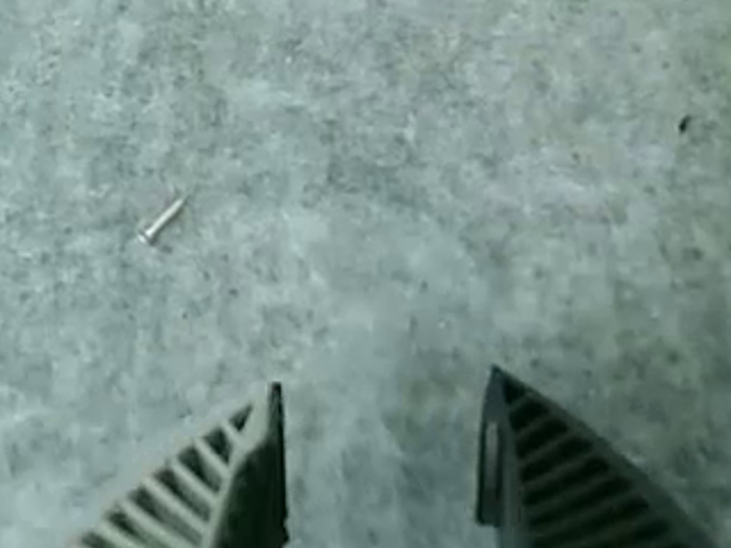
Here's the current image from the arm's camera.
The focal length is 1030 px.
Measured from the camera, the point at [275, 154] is 165 millimetres away.
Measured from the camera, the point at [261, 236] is 162 millimetres away.
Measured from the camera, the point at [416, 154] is 160 millimetres away.
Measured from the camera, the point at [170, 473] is 106 millimetres away.
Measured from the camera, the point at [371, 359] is 154 millimetres away.
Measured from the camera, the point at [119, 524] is 100 millimetres away.
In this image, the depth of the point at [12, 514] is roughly 160 millimetres.
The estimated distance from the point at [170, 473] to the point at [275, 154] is 71 millimetres.
